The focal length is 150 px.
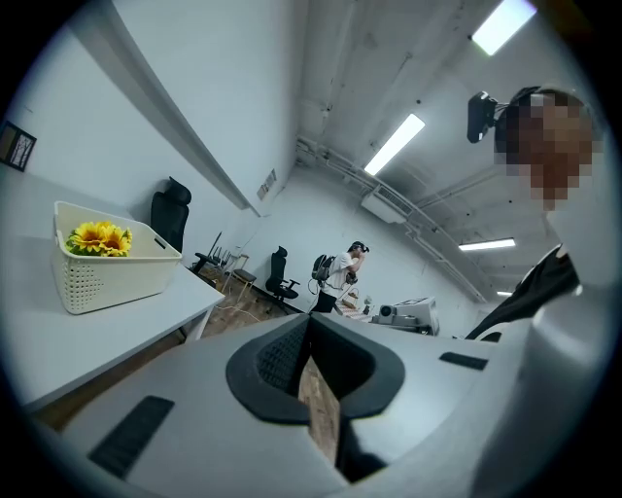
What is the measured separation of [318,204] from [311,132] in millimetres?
1581

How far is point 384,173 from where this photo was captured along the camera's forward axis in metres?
2.710

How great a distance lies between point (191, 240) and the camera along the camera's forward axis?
1.520m

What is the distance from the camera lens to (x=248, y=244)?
3.157 m

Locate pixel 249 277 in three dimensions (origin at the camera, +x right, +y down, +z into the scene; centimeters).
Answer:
(-99.1, 53.6, 230.3)

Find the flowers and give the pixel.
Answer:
[98,236]

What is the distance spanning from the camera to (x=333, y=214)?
3.469m

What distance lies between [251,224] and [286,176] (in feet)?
4.535

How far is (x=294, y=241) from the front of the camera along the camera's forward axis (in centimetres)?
329.7

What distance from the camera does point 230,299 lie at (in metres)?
2.042

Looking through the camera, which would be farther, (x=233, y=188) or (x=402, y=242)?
(x=402, y=242)

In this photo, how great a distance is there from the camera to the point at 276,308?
8.849 ft

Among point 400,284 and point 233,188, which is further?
point 400,284

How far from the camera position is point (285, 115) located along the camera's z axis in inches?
66.65

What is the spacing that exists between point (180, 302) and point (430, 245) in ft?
15.306

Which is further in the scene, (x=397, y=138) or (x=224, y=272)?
(x=224, y=272)

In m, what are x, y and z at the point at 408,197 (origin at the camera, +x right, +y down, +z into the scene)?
(2.323, -1.109, 2.974)

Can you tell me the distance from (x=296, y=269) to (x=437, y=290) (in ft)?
14.635
